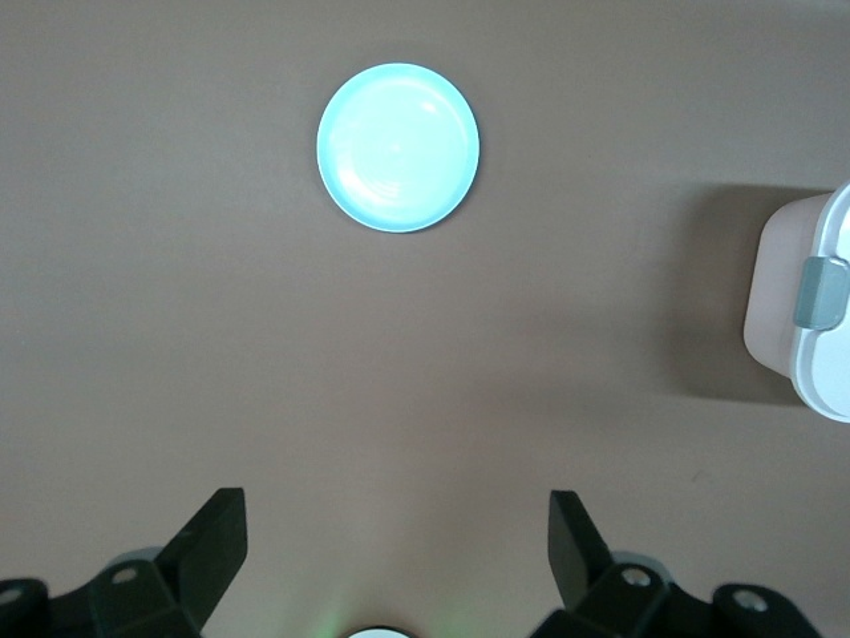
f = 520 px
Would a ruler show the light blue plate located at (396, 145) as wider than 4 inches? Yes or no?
yes
